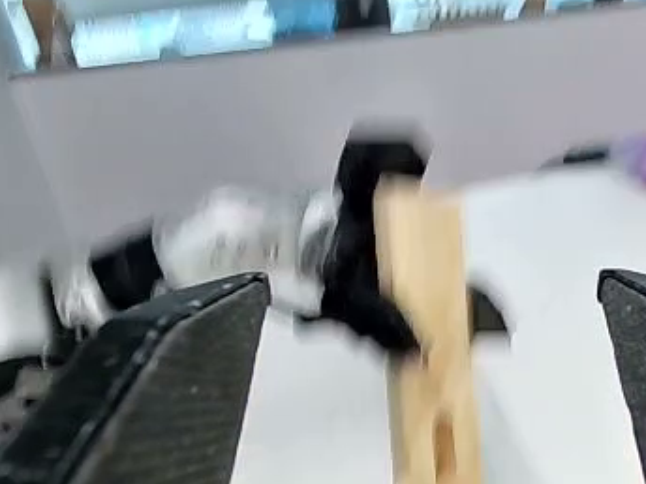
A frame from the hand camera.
Taking depth into account, the surface at x=624, y=286 and the surface at x=173, y=332 are 6.9 cm apart.
In this photo, of the surface at x=68, y=317 and the surface at x=151, y=428, the one closer to the camera is the surface at x=151, y=428.
The surface at x=303, y=235 has a depth from the camera of 32.8 cm.
From the lens, the surface at x=4, y=368 is about 35.2 cm away.
As the crow flies, the surface at x=4, y=368 to the surface at x=303, y=235 is 18.2 cm.
From the lens, the surface at x=624, y=286 is about 8.8 cm away.
